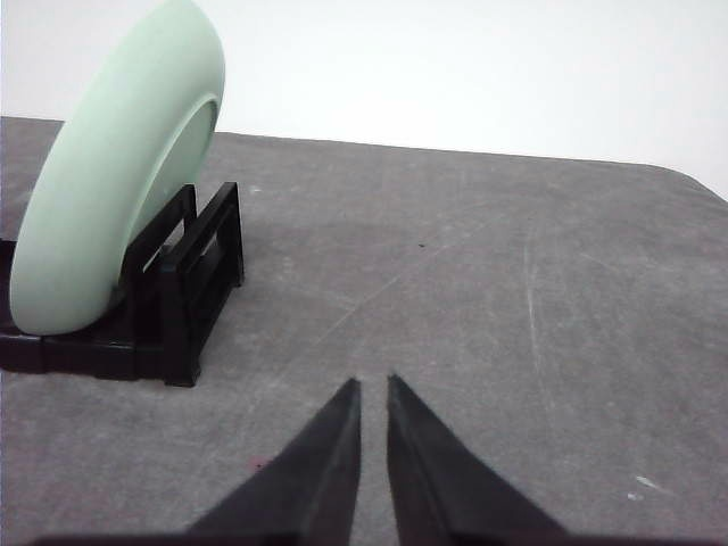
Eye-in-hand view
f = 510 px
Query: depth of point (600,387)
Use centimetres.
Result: Its depth is about 31.8 centimetres.
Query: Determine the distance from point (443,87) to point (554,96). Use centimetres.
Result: 14.6 centimetres or so.
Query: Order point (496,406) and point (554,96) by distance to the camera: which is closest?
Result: Point (496,406) is closer.
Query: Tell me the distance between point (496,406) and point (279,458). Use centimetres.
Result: Roughly 23.3 centimetres in a straight line.
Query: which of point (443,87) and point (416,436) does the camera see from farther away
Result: The more distant is point (443,87).
